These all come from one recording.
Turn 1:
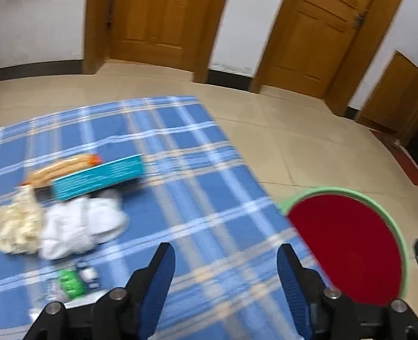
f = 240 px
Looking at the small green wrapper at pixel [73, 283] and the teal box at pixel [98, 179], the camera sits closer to the small green wrapper.
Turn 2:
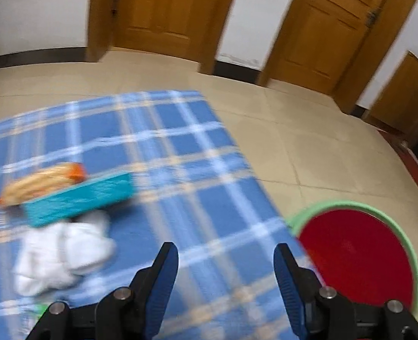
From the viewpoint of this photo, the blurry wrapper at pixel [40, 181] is 16.0 cm away.
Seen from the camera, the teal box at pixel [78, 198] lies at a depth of 15.0 cm.
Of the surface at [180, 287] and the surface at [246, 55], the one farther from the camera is the surface at [246, 55].
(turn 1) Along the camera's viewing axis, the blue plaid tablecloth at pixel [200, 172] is 28.1 cm out.
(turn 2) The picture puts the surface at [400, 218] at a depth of 112.0 cm.
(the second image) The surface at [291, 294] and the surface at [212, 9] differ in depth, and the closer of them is the surface at [291, 294].
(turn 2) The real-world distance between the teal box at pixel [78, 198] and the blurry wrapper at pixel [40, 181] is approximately 5.1 cm.
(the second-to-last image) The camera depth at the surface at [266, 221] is 24.6 cm.
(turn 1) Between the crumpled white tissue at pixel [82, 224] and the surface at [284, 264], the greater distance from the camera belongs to the crumpled white tissue at pixel [82, 224].
